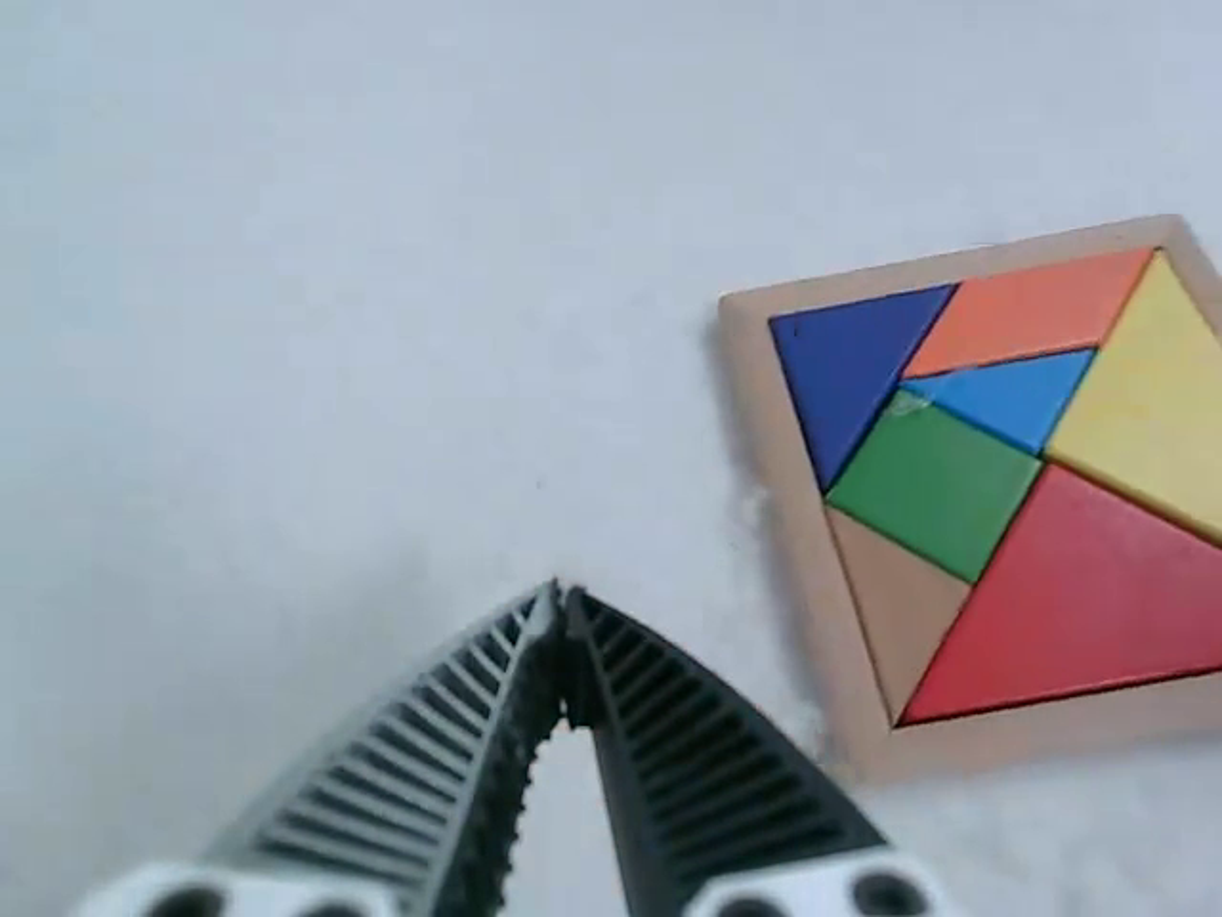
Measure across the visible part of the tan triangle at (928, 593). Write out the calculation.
Physical size ≈ 2.4 cm
Opposite edges: (860, 615), (966, 582)
Size in the image = √((966 - 860)² + (615 - 582)²) = 111 px
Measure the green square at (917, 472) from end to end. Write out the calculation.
Physical size ≈ 3.5 cm
Opposite edges: (863, 442), (1007, 524)
Size in the image = √((1007 - 863)² + (524 - 442)²) = 166 px
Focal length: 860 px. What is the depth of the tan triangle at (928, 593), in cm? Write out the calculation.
Distance from the camera = focal length · physical size / size in the image = 860 · 2.4 / 111 = 18.6 cm
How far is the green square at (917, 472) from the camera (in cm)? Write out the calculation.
Distance from the camera = focal length · physical size / size in the image = 860 · 3.5 / 166 = 18.1 cm
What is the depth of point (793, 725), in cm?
18.0
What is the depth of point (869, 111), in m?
0.253
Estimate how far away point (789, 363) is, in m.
0.213
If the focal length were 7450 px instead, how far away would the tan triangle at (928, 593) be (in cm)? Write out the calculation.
Distance from the camera = focal length · physical size / size in the image = 7450 · 2.4 / 111 = 161.1 cm
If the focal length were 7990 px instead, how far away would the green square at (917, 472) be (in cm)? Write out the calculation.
Distance from the camera = focal length · physical size / size in the image = 7990 · 3.5 / 166 = 168.5 cm
